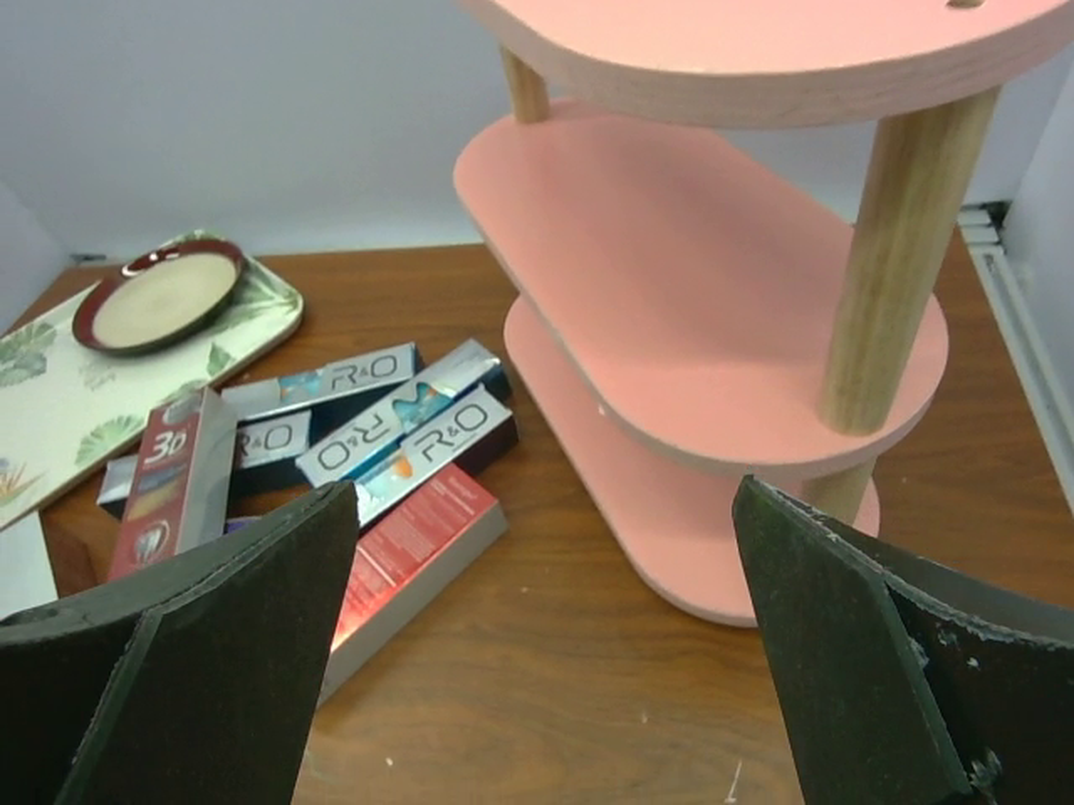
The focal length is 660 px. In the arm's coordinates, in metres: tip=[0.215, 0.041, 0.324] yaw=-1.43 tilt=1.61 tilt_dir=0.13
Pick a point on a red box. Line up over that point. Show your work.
Red box: at (427, 540)
Spot straight below the gripper: (648, 801)
Offset right in the image ~ -0.138 m
Offset up in the image ~ 0.160 m
Image right, in the arm's axes = (cos(yaw), sin(yaw)) = (cos(-1.43), sin(-1.43)) = (0.140, -0.990)
Image up, in the arm's axes = (-sin(yaw), cos(yaw)) = (0.990, 0.140)
Move = offset right * image right + offset up * image up = -0.138 * (0.140, -0.990) + 0.160 * (0.990, 0.140) = (0.139, 0.159) m
New position = tip + move = (0.215, 0.041) + (0.139, 0.159) = (0.354, 0.200) m
Length of the move = sqrt(0.139**2 + 0.159**2) = 0.211 m
Already lined up (within 0.02 m)? 0.211 >= 0.02, so no
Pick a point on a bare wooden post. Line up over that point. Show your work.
Bare wooden post: at (521, 84)
Spot straight below the gripper: (648, 801)
Offset right in the image ~ -0.035 m
Offset up in the image ~ 0.429 m
Image right, in the arm's axes = (cos(yaw), sin(yaw)) = (cos(-1.43), sin(-1.43)) = (0.140, -0.990)
Image up, in the arm's axes = (-sin(yaw), cos(yaw)) = (0.990, 0.140)
Move = offset right * image right + offset up * image up = -0.035 * (0.140, -0.990) + 0.429 * (0.990, 0.140) = (0.420, 0.095) m
New position = tip + move = (0.215, 0.041) + (0.420, 0.095) = (0.635, 0.136) m
Length of the move = sqrt(0.420**2 + 0.095**2) = 0.431 m
Already lined up (within 0.02 m)? 0.431 >= 0.02, so no
